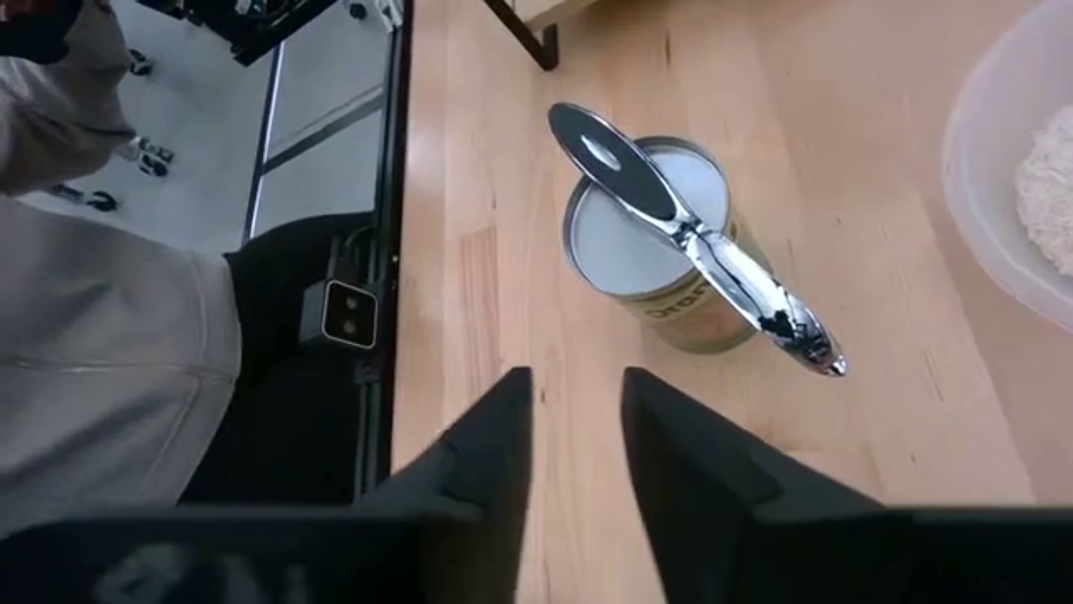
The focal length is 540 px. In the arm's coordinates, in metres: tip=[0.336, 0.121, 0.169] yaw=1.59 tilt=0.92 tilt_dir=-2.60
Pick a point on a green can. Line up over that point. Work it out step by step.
Green can: pixel (659, 252)
Spot straight below the gripper: (774, 470)
Offset right in the picture ≈ -0.007 m
Offset up in the picture ≈ 0.064 m
Picture right, in the arm's axes = (cos(yaw), sin(yaw)) = (cos(1.59), sin(1.59)) = (-0.019, 1.000)
Picture up, in the arm's axes = (-sin(yaw), cos(yaw)) = (-1.000, -0.019)
Move = offset right * picture right + offset up * picture up = -0.007 * (-0.019, 1.000) + 0.064 * (-1.000, -0.019) = (-0.064, -0.008) m
New position = tip + move = (0.336, 0.121) + (-0.064, -0.008) = (0.272, 0.113) m
Length of the move = sqrt((-0.064)^2 + (-0.008)^2) = 0.064 m
Lined up already (within 0.02 m)? 0.064 >= 0.02, so no
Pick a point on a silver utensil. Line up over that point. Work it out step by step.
Silver utensil: pixel (704, 252)
Spot straight below the gripper: (774, 470)
Offset right in the picture ≈ 0.010 m (as if seen from straight overhead; perspective puts the point's pixel left of the landing spot)
Offset up in the picture ≈ 0.057 m
Picture right, in the arm's axes = (cos(yaw), sin(yaw)) = (cos(1.59), sin(1.59)) = (-0.019, 1.000)
Picture up, in the arm's axes = (-sin(yaw), cos(yaw)) = (-1.000, -0.019)
Move = offset right * picture right + offset up * picture up = 0.010 * (-0.019, 1.000) + 0.057 * (-1.000, -0.019) = (-0.057, 0.009) m
New position = tip + move = (0.336, 0.121) + (-0.057, 0.009) = (0.279, 0.130) m
Length of the move = sqrt((-0.057)^2 + 0.009^2) = 0.058 m
Lined up already (within 0.02 m)? 0.058 >= 0.02, so no
